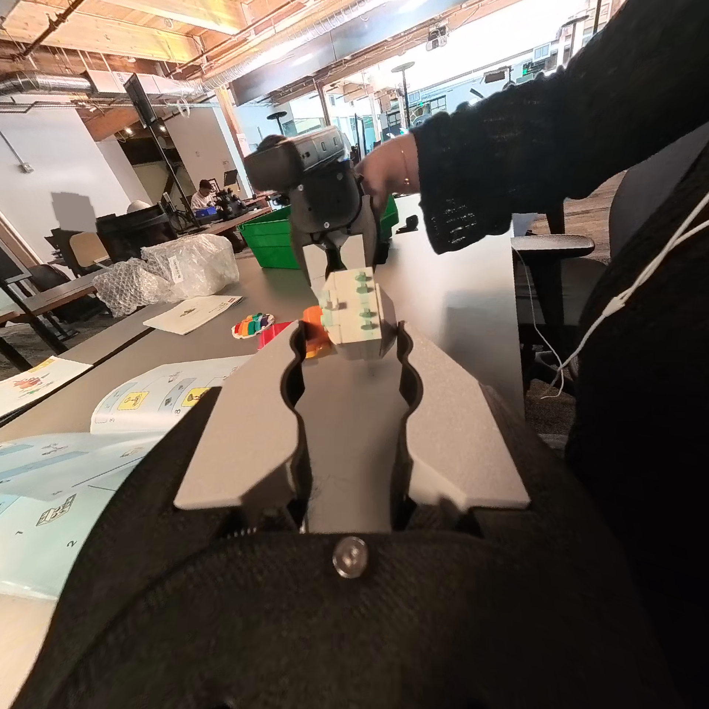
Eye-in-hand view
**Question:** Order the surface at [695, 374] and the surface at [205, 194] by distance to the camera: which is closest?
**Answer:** The surface at [695, 374]

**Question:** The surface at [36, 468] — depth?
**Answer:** ~190 millimetres

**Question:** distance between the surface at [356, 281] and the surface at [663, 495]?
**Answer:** ~165 millimetres

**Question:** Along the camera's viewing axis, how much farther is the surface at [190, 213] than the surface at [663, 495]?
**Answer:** ~2855 millimetres

